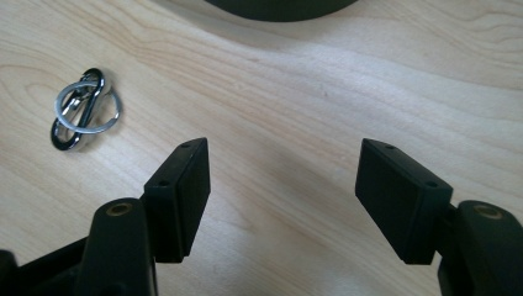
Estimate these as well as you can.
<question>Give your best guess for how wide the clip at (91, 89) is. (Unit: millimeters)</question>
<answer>approximately 27 mm</answer>
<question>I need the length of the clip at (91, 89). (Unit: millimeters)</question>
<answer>approximately 39 mm</answer>
